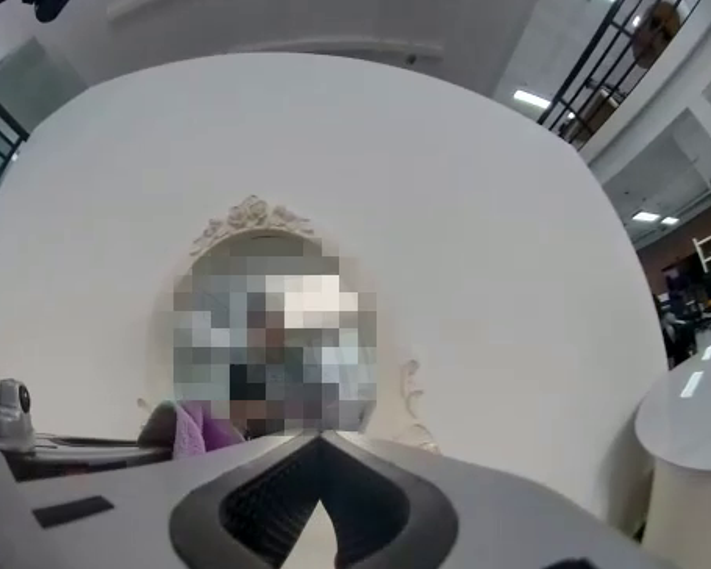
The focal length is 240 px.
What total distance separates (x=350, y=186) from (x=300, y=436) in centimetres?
62.8

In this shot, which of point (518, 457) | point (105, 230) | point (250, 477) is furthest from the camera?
point (105, 230)

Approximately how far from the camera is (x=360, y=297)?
49.8 cm

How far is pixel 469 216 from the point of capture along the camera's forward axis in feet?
2.156

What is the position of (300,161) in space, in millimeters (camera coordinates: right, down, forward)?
(-147, -355, 638)

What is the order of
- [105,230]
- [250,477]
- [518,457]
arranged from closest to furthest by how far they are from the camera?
1. [250,477]
2. [518,457]
3. [105,230]

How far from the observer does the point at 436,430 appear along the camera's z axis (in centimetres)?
41.8

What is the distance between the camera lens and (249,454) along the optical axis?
7.0cm

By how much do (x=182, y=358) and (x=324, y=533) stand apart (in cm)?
47.5

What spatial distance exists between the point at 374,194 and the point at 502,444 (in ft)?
2.230

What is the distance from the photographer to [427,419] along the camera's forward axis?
424 mm

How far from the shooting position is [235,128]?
26.71 inches

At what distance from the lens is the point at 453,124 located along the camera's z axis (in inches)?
34.33

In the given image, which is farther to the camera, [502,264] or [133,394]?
[502,264]

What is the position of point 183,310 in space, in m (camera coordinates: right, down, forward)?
(-0.402, 0.052, 0.466)

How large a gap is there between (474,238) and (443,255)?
0.128 m

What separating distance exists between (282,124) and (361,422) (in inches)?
35.44

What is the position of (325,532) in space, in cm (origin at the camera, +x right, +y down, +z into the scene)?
(-3.8, 45.1, 29.4)

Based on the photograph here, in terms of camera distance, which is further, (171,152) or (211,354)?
(171,152)

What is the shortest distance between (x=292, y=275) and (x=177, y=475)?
51.9 cm

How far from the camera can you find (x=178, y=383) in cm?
40.1

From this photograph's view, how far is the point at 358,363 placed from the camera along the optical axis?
18.87 inches

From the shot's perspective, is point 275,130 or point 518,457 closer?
point 518,457
